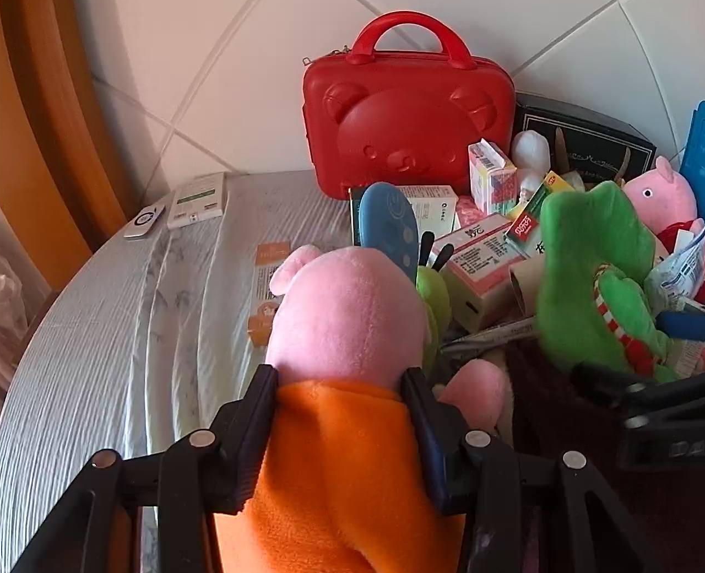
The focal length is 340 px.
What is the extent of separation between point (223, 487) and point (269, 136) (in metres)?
0.63

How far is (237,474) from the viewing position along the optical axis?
0.07 metres

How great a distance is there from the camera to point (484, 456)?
71 mm

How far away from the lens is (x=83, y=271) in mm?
459

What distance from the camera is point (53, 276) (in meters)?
0.64

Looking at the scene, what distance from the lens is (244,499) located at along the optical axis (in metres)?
0.07

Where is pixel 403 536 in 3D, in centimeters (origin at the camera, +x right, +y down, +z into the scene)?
(1.4, 6.4, 6.9)

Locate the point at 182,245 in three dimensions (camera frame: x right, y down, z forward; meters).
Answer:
(-0.267, -0.065, 0.481)

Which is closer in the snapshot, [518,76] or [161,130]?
[518,76]

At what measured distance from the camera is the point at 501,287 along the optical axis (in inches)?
10.46

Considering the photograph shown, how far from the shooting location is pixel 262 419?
3.56 inches

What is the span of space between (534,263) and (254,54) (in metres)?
0.54

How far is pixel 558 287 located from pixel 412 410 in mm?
118

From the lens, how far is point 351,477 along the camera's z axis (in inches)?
3.14

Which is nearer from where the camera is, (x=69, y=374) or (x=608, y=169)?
(x=69, y=374)

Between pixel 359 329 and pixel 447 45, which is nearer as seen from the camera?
pixel 359 329

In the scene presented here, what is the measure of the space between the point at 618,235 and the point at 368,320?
0.704ft

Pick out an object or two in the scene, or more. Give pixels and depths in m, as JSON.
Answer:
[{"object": "black box", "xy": [586, 141], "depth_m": 0.404}, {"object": "blue remote-shaped toy", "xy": [388, 221], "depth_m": 0.192}, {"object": "red bear-faced case", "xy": [410, 114], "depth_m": 0.380}, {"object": "green plush", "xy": [597, 257], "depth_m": 0.186}, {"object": "orange dress", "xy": [337, 475], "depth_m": 0.081}, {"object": "striped tablecloth", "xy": [107, 356], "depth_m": 0.340}]
